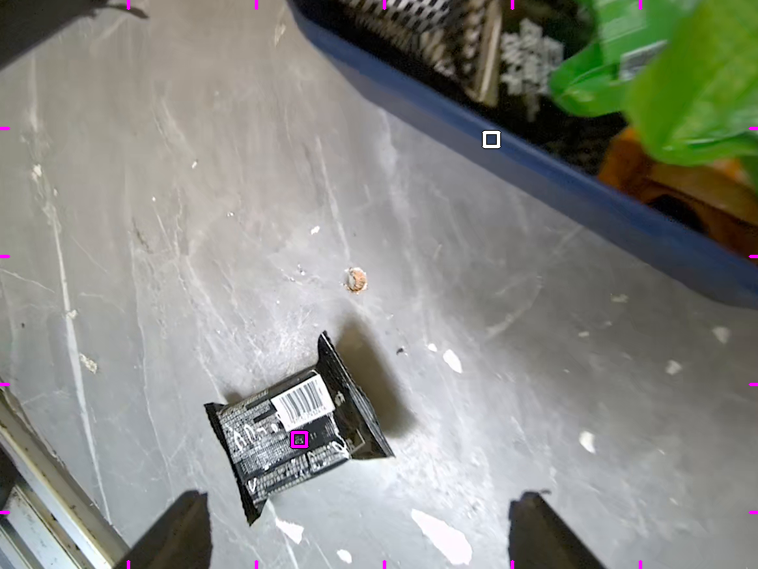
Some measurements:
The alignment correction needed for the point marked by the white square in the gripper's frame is 38 mm right and 63 mm up.
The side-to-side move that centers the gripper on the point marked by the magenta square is 21 mm left.
